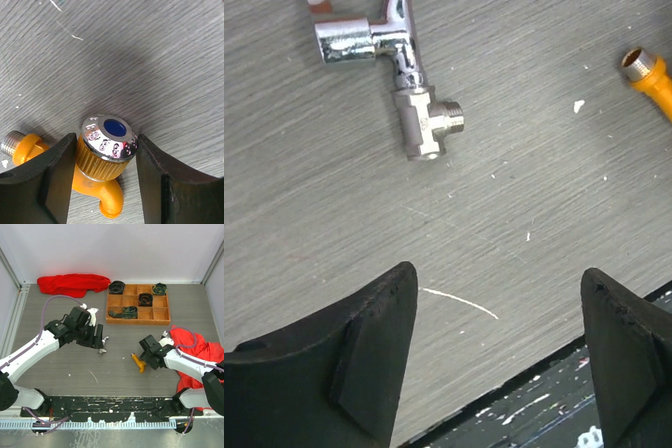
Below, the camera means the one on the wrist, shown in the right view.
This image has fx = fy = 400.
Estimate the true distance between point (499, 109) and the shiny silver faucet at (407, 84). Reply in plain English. Roughly 6.8 cm.
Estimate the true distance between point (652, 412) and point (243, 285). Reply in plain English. Roughly 27.0 cm.
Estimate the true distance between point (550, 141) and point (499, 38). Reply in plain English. Roughly 7.9 cm.
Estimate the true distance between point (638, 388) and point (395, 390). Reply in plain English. Roughly 7.1 cm.
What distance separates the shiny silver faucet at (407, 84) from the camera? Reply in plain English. Its depth is about 24.8 cm.
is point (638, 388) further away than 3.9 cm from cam Yep
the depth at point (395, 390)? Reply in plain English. Estimated at 12.2 cm.
